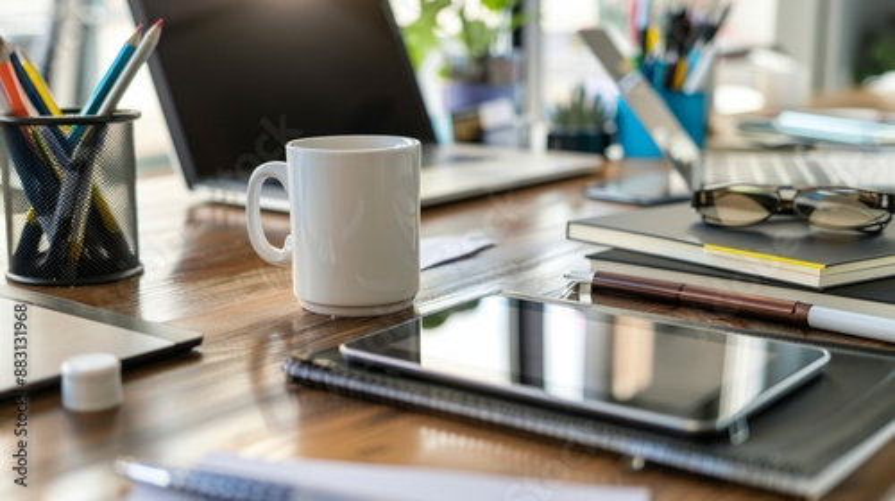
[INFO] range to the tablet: 764 millimetres
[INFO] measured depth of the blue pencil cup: 1515 millimetres
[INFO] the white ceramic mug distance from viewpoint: 875 millimetres
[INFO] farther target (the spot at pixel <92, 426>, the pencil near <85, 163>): the pencil near <85, 163>
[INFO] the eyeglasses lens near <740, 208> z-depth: 967 millimetres
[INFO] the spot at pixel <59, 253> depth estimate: 957 millimetres
